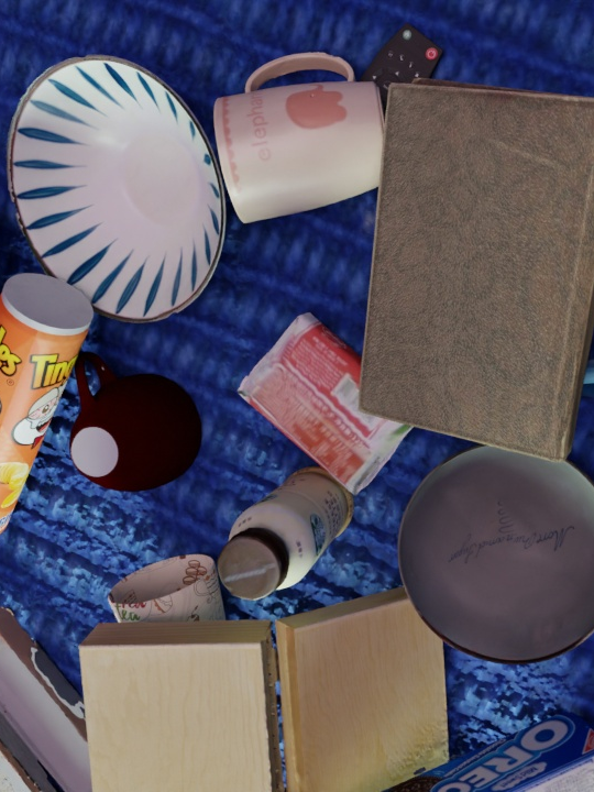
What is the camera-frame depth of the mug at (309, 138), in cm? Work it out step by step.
Edges: (298, 53), (298, 213)
Physical span across the view ≈ 10.4 cm
Span in pixels = 213 - 53 = 160 px
Focal length ≈ 1010 px
Depth = focal length × physical span / span in pixels = 1010 × 10.4 / 160 = 65.7 cm
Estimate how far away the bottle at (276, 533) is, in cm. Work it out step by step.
Edges: (334, 478), (229, 592)
Physical span across the view ≈ 10.3 cm
Span in pixels = √((334 - 229)² + (592 - 478)²) = 155 px
Depth = focal length × physical span / span in pixels = 1010 × 10.3 / 155 = 67.1 cm
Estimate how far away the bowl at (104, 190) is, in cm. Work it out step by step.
Edges: (120, 58), (120, 320)
Physical span across the view ≈ 18.1 cm
Span in pixels = 320 - 58 = 262 px
Depth = focal length × physical span / span in pixels = 1010 × 18.1 / 262 = 69.8 cm
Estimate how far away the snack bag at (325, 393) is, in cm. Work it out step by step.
Edges: (269, 350), (392, 456)
Physical span across the view ≈ 11.5 cm
Span in pixels = √((392 - 269)² + (456 - 350)²) = 162 px
Depth = focal length × physical span / span in pixels = 1010 × 11.5 / 162 = 71.7 cm
